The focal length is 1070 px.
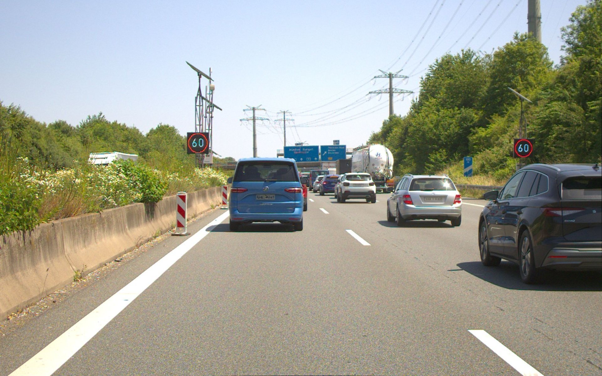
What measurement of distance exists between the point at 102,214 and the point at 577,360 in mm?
10055

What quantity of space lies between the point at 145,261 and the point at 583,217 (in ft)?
24.8

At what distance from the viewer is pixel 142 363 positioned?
27.7ft

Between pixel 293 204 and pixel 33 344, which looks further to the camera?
pixel 293 204

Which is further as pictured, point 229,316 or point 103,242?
point 103,242

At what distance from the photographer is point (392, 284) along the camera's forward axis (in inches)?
566

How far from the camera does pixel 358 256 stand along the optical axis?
18.9m

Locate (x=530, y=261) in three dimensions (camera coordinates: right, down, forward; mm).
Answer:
(3114, 1032, 14430)

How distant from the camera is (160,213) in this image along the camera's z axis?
25.0m

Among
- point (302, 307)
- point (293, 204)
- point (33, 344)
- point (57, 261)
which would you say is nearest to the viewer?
point (33, 344)

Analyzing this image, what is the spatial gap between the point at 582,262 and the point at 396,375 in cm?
584

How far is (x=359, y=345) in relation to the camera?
9379mm

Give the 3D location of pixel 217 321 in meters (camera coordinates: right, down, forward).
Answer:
(-0.83, 1.38, 10.93)

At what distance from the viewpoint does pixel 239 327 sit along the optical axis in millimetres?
10305

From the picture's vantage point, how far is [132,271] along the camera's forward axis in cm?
1585

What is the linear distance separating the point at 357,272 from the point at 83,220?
411cm

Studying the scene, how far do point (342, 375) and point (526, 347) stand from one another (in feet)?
6.69

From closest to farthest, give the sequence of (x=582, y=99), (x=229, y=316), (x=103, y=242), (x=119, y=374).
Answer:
(x=119, y=374)
(x=229, y=316)
(x=103, y=242)
(x=582, y=99)

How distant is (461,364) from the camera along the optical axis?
8.43m

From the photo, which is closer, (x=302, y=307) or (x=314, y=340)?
(x=314, y=340)

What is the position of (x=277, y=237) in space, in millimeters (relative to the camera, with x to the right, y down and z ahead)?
(-487, 1199, 24494)

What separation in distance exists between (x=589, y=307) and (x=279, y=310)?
349 centimetres

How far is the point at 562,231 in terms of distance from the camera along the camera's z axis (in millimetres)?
13294
